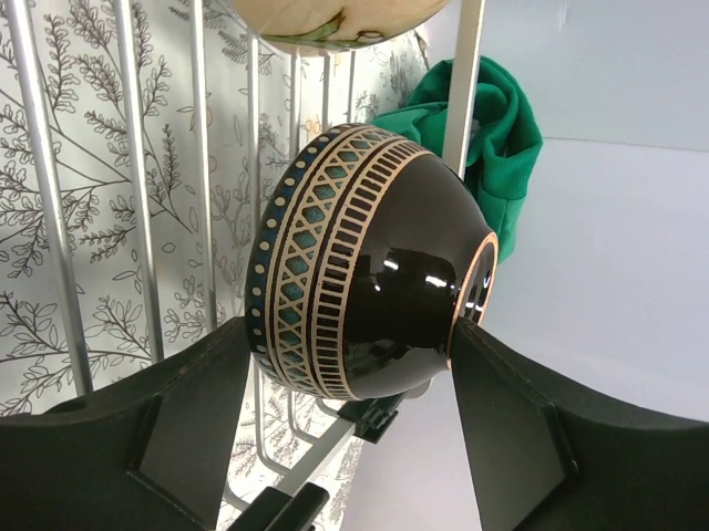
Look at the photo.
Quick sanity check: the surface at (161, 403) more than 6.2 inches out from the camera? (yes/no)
No.
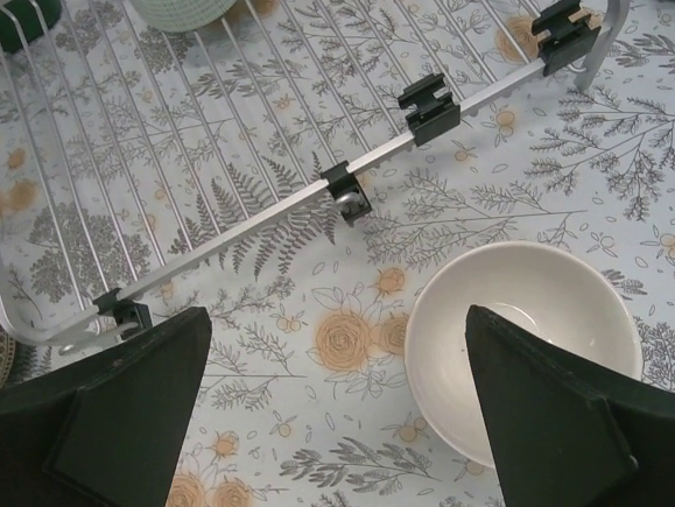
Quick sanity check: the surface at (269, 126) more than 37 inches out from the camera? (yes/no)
No.
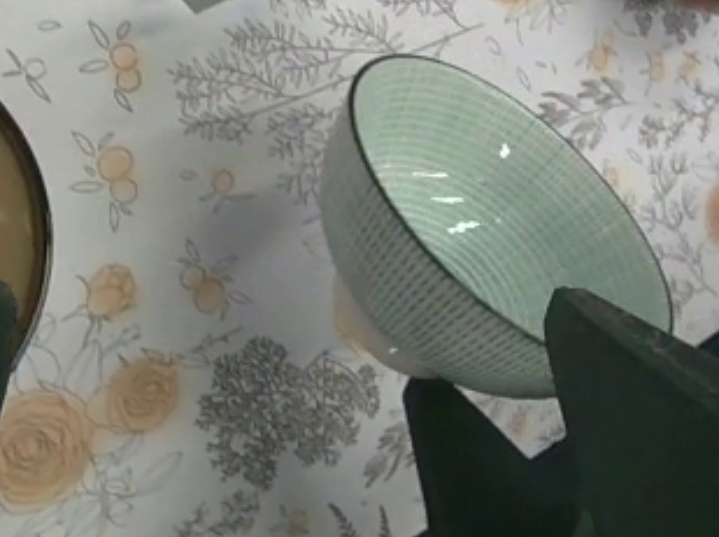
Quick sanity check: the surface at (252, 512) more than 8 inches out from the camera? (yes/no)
Yes.
